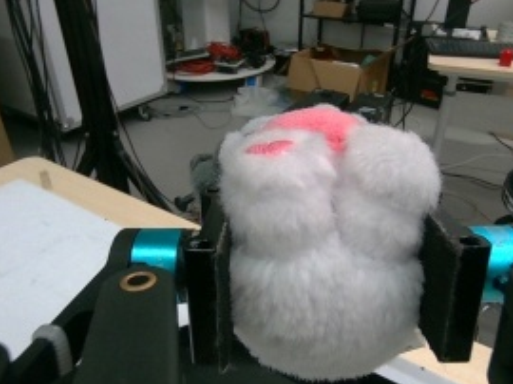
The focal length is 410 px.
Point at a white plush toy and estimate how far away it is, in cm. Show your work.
Pixel: (331, 181)
Endpoints: (233, 247), (421, 237)
Span in the image = √((421 - 233)² + (247 - 237)²) = 188 px
Real span ≈ 3.9 cm
Depth = focal length × real span / span in the image = 410 × 3.9 / 188 = 8.5 cm
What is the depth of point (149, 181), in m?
1.543
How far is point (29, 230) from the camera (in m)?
0.502
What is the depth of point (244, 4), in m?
3.340
